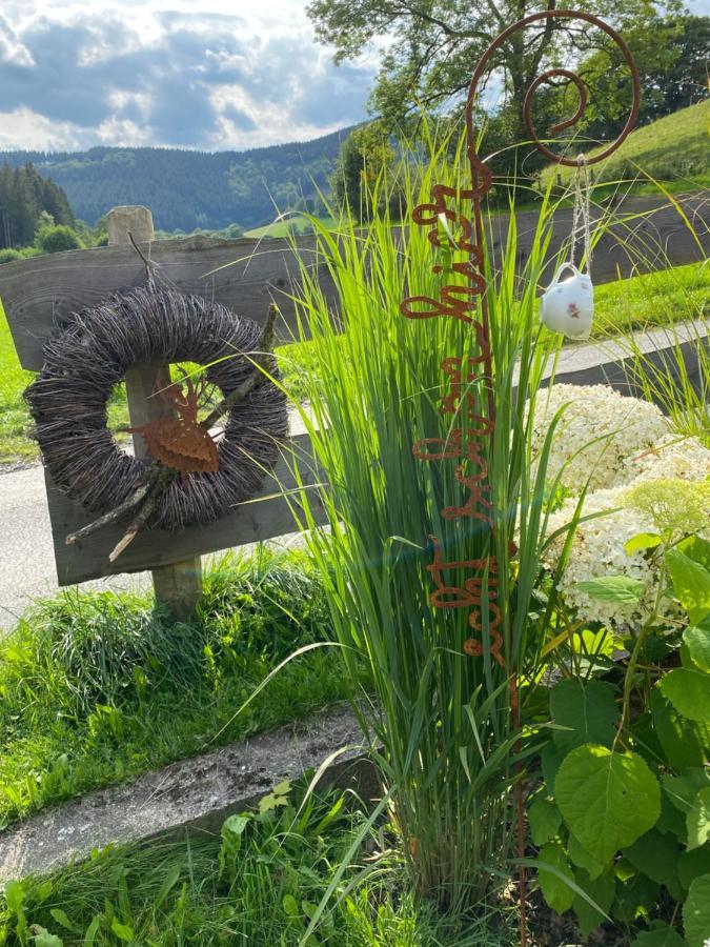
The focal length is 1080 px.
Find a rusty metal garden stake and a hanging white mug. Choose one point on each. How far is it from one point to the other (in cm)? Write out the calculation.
Rusty metal garden stake: pixel (469, 369), depth ≈ 174.0 cm
Hanging white mug: pixel (568, 304), depth ≈ 160.9 cm
Offset in the image plane ≈ 15.7 cm
Depth offset = 174.0 - 160.9 = 13.1 cm
Straight-line distance = √(offset in the image plane² + depth offset²) = √(15.7² + 13.1²) = 20.4 cm
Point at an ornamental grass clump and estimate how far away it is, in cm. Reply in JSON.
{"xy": [411, 531], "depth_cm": 178.2}
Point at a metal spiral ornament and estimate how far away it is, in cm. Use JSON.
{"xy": [548, 77], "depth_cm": 167.0}
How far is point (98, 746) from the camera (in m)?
2.517
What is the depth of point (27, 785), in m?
2.363
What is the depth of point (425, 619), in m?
1.817
